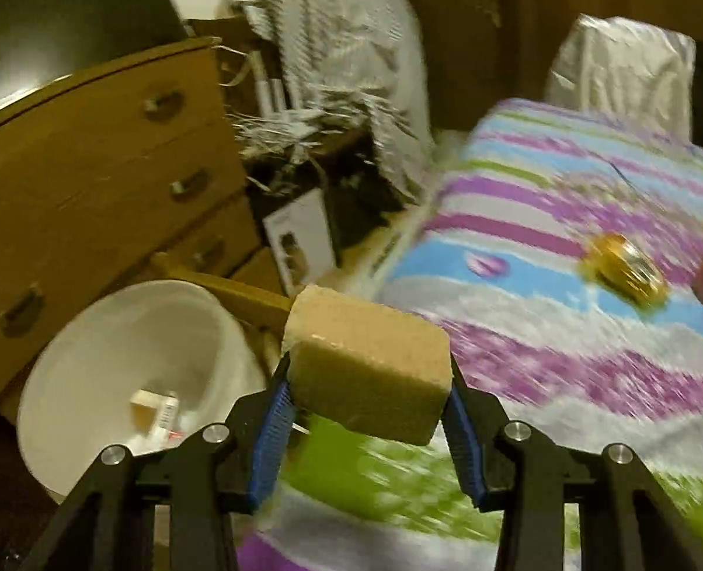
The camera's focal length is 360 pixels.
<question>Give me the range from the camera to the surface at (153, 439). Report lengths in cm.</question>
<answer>32.9 centimeters.</answer>
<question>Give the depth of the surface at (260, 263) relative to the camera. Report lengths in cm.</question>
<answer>96.2 centimeters.</answer>
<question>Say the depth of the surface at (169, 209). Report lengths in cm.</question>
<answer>67.4 centimeters.</answer>
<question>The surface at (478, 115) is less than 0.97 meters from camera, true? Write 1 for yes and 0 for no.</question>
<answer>0</answer>
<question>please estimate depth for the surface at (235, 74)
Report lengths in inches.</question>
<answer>43.1 inches.</answer>
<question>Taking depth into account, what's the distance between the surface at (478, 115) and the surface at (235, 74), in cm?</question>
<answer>183.6 centimeters.</answer>
